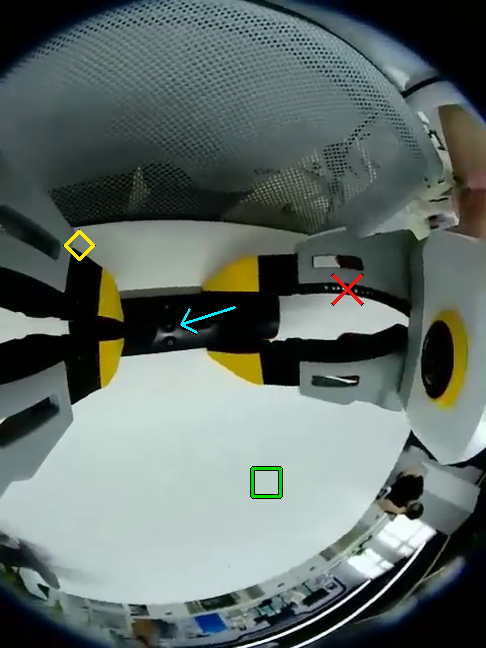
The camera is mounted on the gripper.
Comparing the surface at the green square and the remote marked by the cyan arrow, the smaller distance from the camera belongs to the remote marked by the cyan arrow.
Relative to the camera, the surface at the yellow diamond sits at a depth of 114 mm.
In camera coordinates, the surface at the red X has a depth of 98 mm.
